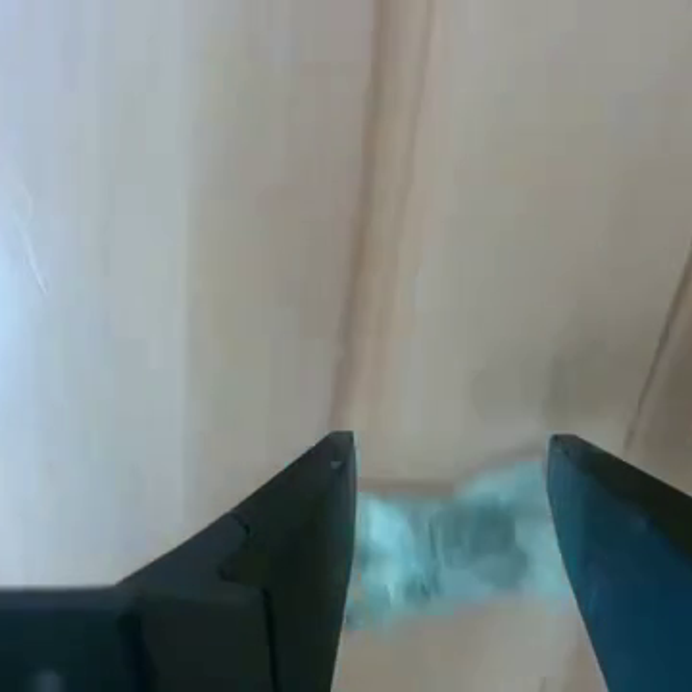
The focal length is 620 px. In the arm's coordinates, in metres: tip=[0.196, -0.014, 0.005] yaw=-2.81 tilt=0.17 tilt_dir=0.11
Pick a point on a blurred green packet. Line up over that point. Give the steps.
Blurred green packet: pixel (441, 548)
Spot straight below the gripper: (459, 433)
Gap right in the picture: about -0.004 m
Gap up in the picture: about -0.027 m
Picture right, in the arm's axes = (cos(yaw), sin(yaw)) = (cos(-2.81), sin(-2.81)) = (-0.946, -0.326)
Picture up, in the arm's axes = (-sin(yaw), cos(yaw)) = (0.326, -0.946)
Move = gap right * picture right + gap up * picture up = -0.004 * (-0.946, -0.326) + (-0.027) * (0.326, -0.946) = (-0.005, 0.027) m
Goal = tip + move = (0.196, -0.014) + (-0.005, 0.027) = (0.191, 0.013) m
Distance to move = sqrt((-0.005)^2 + 0.027^2) = 0.027 m
Already lined up (within 0.02 m)? 0.027 >= 0.02, so no
